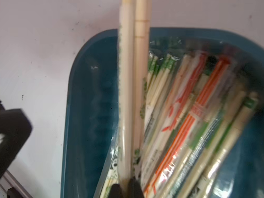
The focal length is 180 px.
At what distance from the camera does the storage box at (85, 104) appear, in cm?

20.1 centimetres

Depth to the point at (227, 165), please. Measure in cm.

15.8 centimetres

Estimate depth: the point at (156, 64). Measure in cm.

17.1 centimetres

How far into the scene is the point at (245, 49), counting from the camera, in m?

0.094 metres

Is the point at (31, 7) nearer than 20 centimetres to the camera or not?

No

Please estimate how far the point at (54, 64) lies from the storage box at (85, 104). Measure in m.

0.112 metres

